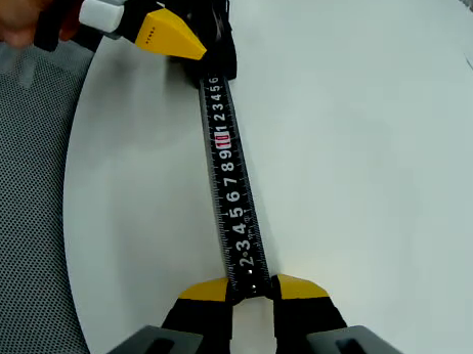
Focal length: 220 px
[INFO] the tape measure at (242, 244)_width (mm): 23
